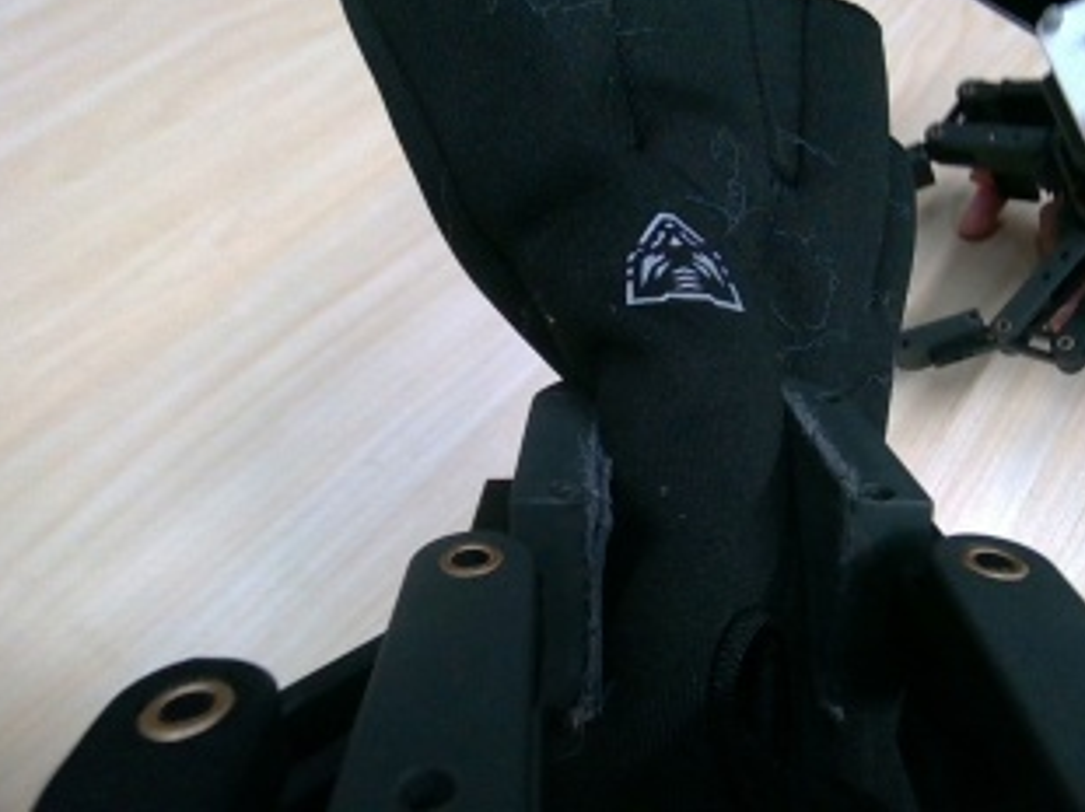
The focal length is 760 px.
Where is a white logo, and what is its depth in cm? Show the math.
Pixel: (684, 267)
Endpoints: (628, 259), (723, 263)
Size in pixels = sqrt((723 - 628)^2 + (263 - 259)^2) = 95 px
True size: about 1.2 cm
Distance = focal length * true size / size in pixels = 760 * 1.2 / 95 = 9.6 cm
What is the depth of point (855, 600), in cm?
7.7
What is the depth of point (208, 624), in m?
0.242
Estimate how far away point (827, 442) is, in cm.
8.5
